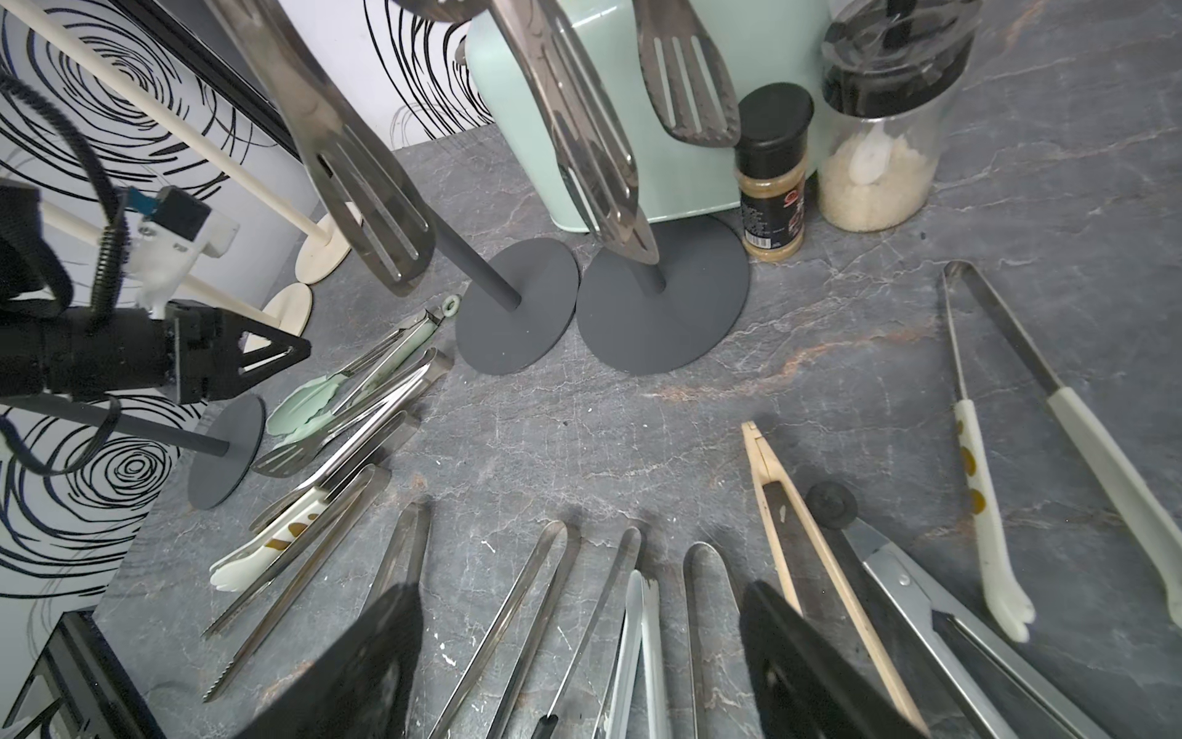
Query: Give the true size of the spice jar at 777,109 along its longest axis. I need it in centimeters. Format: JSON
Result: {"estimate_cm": 10.4}
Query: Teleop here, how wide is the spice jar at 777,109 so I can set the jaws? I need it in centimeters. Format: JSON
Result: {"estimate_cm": 3.9}
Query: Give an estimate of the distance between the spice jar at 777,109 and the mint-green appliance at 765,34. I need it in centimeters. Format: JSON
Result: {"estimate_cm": 3.7}
